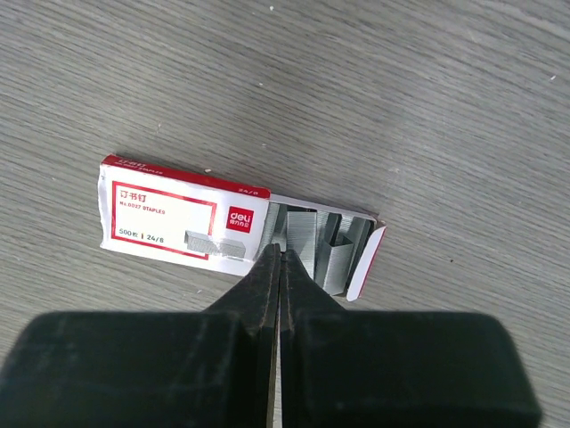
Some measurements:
1. Report the depth value at the surface at <184, 240>.
Approx. 5.8 in
2. Please give distance of the surface at <330, 101> from the surface at <52, 345>.
Approx. 4.8 in
3. Could you work out the distance between the surface at <184, 240> and the surface at <541, 176>?
Approx. 5.9 in
4. From the camera's point of view, which is nearer: the surface at <102, 300> or the surface at <541, 176>?
The surface at <541, 176>
